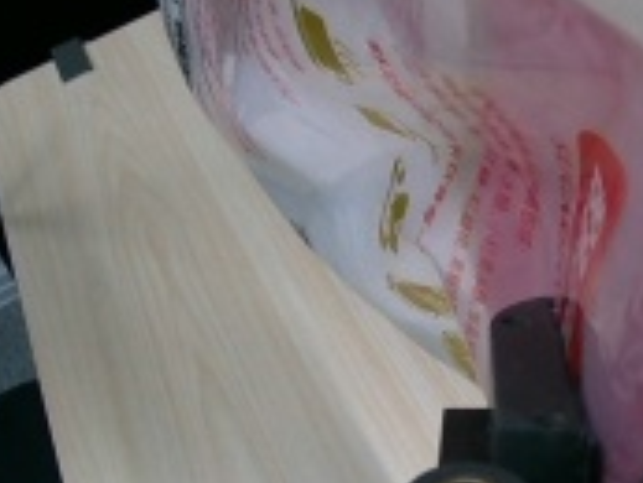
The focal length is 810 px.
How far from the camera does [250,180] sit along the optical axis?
0.432 meters

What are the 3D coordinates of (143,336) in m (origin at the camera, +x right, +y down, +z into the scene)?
(-0.078, 0.043, 0.384)

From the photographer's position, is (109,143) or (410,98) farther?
(109,143)

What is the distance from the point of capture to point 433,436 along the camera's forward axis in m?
0.293

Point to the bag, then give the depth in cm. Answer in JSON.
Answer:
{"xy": [488, 150], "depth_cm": 12.5}

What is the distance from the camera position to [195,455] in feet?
1.081

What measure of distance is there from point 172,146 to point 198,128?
18 millimetres

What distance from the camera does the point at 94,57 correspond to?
56.9cm

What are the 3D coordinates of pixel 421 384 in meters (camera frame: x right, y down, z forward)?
(0.039, 0.056, 0.312)

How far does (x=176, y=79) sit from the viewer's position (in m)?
0.520

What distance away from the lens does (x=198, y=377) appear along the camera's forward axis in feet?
1.170

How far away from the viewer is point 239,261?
1.294 feet

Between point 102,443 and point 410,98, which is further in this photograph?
point 102,443

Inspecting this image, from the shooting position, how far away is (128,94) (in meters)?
0.527

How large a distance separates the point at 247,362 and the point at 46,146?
0.230 metres

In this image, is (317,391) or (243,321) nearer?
(317,391)

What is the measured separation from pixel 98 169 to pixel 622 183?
16.82 inches

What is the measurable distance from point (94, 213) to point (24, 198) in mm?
53
